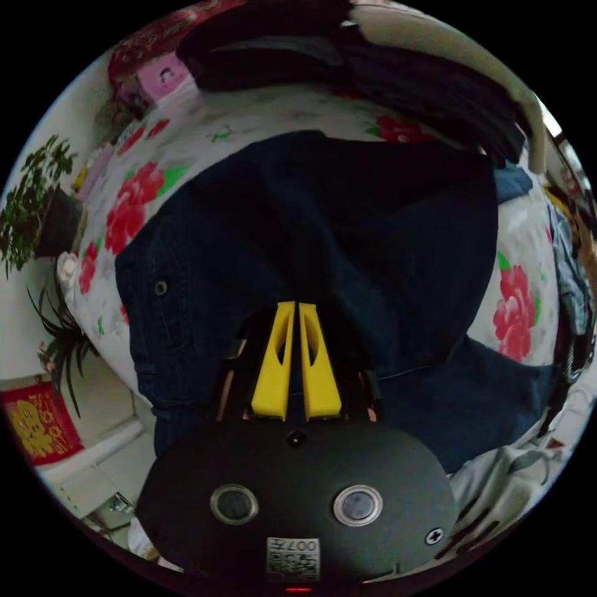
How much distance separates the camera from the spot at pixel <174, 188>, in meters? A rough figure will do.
approximately 0.20m
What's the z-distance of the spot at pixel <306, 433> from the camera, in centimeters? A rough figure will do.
approximately 5cm
